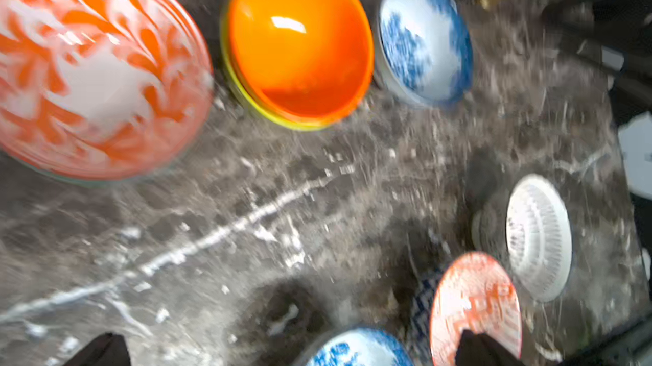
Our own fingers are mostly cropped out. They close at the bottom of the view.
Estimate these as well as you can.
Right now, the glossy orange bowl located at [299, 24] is 23 cm from the gripper tips.
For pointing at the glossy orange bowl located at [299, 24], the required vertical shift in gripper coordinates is up.
